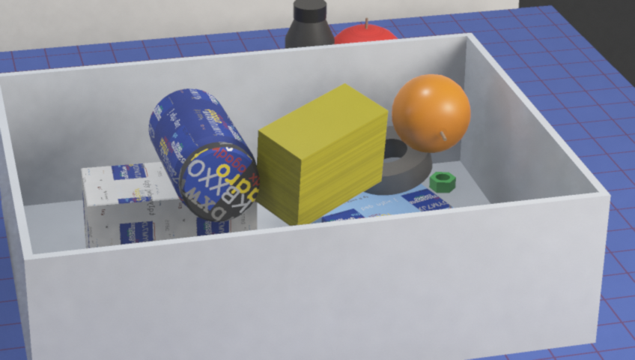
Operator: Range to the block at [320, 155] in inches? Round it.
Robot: Roughly 45 in from the viewpoint.
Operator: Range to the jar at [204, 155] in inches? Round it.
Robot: Roughly 46 in from the viewpoint.
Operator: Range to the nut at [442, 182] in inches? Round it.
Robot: Roughly 55 in from the viewpoint.
